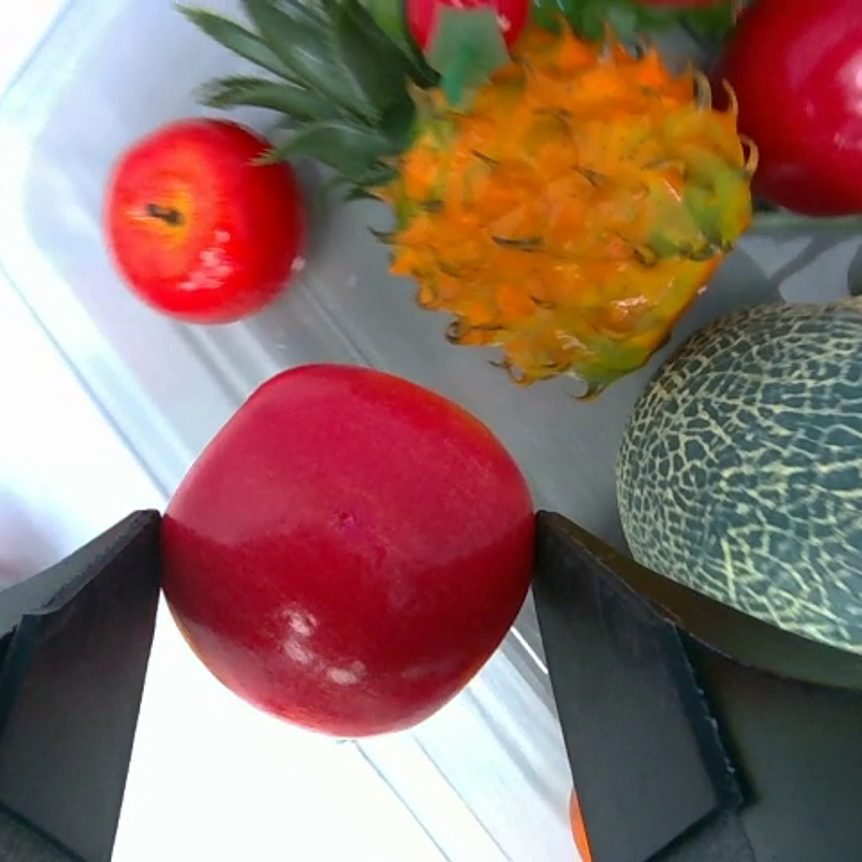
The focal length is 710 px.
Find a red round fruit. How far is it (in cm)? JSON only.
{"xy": [349, 548], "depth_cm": 11.5}
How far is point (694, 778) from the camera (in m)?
0.08
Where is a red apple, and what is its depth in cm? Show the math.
Position in the image: (203, 221)
Opposite edges: (204, 119), (204, 322)
Apparent size = 322 − 119 = 203 px
Real size ≈ 7.5 cm
Distance from the camera = focal length × real size ÷ apparent size = 710 × 7.5 ÷ 203 = 26.2 cm
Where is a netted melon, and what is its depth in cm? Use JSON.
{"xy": [780, 476], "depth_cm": 16.5}
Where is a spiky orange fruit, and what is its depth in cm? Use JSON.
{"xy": [564, 198], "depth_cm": 18.6}
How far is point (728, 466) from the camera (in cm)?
17.2
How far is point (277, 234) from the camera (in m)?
0.26
